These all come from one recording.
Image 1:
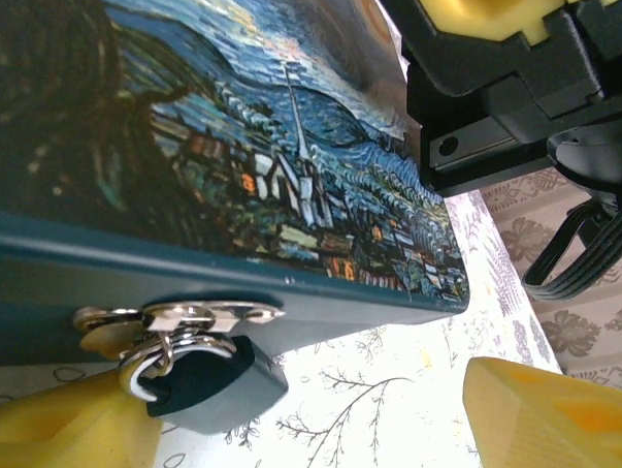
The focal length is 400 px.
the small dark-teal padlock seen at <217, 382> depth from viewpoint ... 3.2 inches
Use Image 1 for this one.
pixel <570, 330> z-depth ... 21.7 inches
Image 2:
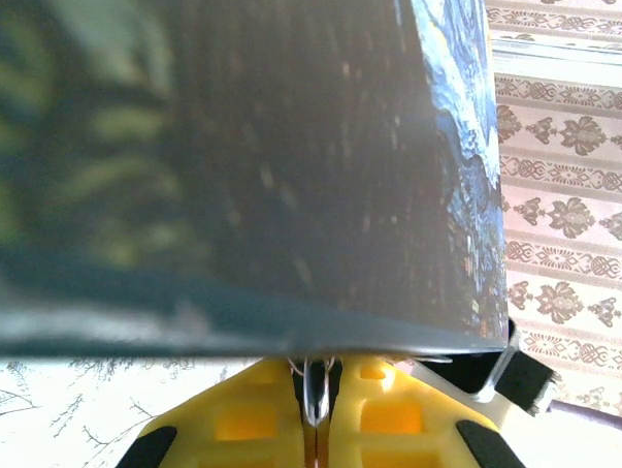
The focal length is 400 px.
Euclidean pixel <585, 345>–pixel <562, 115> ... 15.0 inches
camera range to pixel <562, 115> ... 26.8 inches
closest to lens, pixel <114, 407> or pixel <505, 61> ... pixel <114, 407>
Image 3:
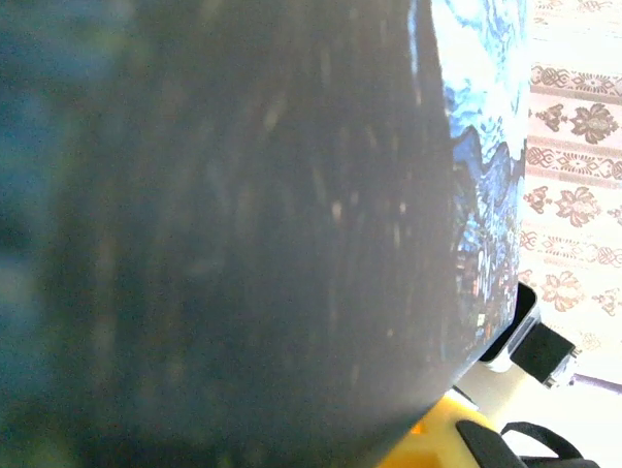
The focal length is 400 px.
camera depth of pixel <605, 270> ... 25.5 inches
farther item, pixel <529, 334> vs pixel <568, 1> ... pixel <568, 1>
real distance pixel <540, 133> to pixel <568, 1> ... 7.6 inches
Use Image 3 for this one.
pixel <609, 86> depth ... 26.1 inches
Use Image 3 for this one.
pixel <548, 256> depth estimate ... 25.9 inches
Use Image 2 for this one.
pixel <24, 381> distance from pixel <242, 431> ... 3.8 inches
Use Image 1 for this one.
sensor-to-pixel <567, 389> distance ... 2.9 inches
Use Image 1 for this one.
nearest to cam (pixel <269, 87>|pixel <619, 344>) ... pixel <269, 87>
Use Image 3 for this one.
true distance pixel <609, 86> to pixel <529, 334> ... 27.1 inches
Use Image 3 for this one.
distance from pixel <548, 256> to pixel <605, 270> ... 3.6 inches
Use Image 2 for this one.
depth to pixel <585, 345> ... 25.3 inches
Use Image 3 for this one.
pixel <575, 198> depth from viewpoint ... 26.0 inches
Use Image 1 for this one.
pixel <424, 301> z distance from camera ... 3.6 inches
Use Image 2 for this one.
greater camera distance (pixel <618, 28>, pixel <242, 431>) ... pixel <618, 28>
